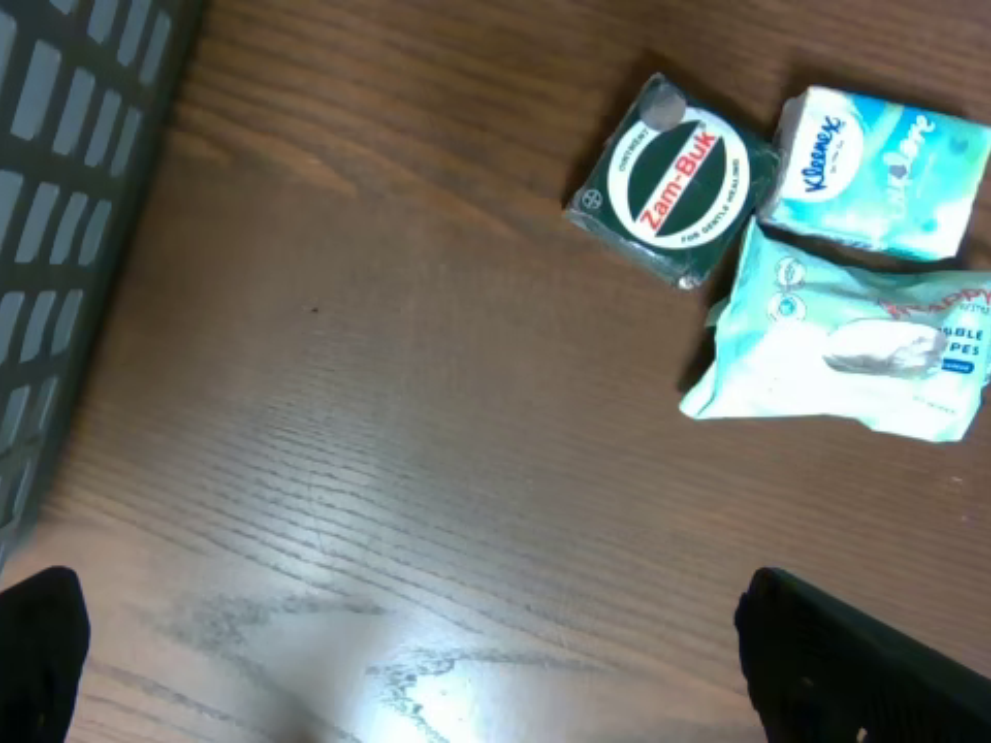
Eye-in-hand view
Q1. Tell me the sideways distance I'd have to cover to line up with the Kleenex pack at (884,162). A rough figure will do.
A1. right 19 cm

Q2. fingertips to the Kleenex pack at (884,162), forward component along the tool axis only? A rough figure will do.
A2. 20 cm

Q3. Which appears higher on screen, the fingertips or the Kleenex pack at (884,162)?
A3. the Kleenex pack at (884,162)

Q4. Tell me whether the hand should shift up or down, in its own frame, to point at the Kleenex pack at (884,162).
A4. up

